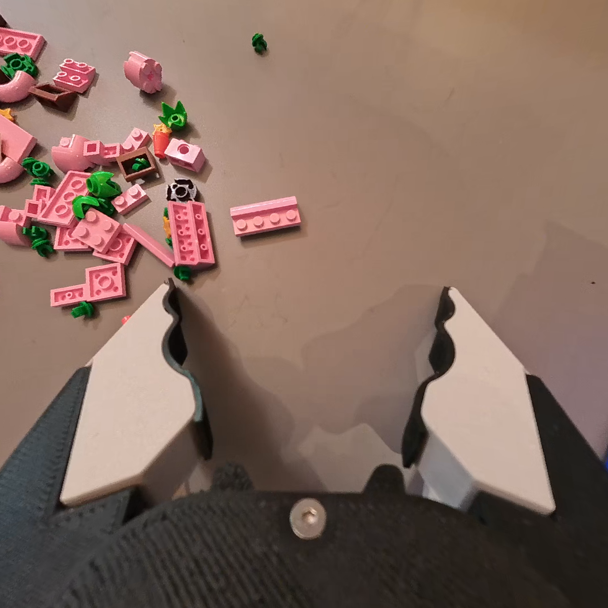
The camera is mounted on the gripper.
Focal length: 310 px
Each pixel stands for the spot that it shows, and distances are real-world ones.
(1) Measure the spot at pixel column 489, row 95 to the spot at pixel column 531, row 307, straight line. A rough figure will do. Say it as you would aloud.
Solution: twelve centimetres
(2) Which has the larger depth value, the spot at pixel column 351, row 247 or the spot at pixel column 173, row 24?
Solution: the spot at pixel column 173, row 24
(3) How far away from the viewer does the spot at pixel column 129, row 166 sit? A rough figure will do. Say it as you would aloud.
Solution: sixteen centimetres
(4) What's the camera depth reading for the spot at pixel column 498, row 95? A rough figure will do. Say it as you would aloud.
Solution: seventeen centimetres
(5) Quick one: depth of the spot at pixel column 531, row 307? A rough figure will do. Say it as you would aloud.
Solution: fourteen centimetres
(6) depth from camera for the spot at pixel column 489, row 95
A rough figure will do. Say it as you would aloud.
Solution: seventeen centimetres
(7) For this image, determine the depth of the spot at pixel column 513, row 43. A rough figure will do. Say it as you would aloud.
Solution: eighteen centimetres
